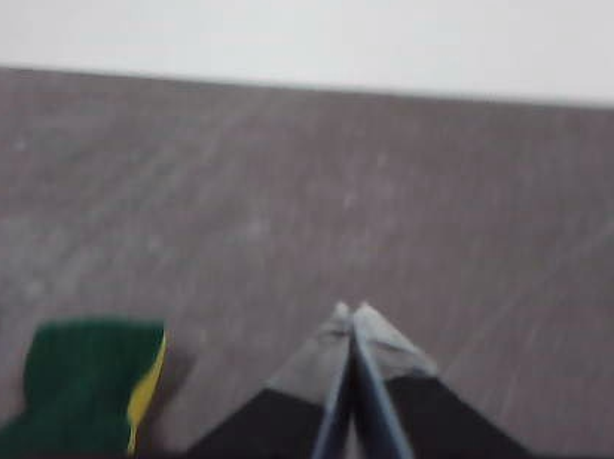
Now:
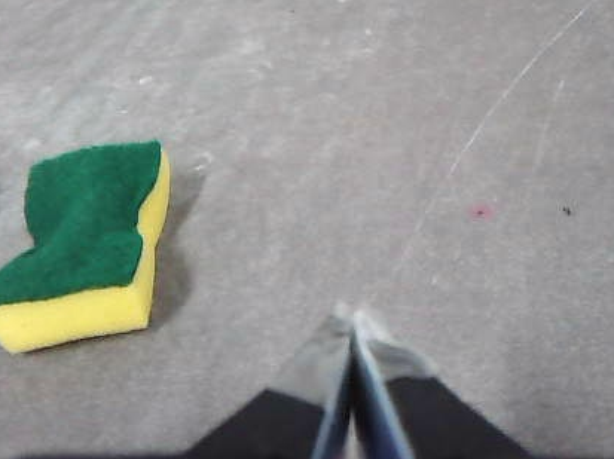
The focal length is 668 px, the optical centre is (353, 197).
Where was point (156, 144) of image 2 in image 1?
[160, 327]
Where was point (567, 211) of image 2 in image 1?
out of view
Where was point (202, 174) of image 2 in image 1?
[194, 355]
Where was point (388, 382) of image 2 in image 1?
on the gripper
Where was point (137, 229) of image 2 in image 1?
[127, 412]
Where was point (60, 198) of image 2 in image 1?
[62, 366]
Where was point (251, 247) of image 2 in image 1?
hidden
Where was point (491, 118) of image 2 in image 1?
[468, 354]
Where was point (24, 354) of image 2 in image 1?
out of view
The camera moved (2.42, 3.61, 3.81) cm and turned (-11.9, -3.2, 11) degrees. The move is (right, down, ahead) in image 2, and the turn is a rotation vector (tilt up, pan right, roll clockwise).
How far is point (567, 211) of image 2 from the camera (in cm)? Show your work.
In image 1: out of view, so can't triangulate
Estimated depth ≈ 29.4 cm
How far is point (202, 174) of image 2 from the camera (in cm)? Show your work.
In image 1: (194, 355)
Lens distortion: small
Without the rotation = (194, 355) rotated by (11.9, 3.2, -11) degrees = (256, 236)
Disparity in y = 236 - 174 = 62 px
Pixels from centre = 236 - 197 = 39 px
Depth = (focal length × move down - pixels from centre × move ahead) / disparity = (668 × 3.61 - 39 × 3.81) / 62 = (2411.48 - 148.59) / 62 = 2262.89 / 62 = 36.5 cm
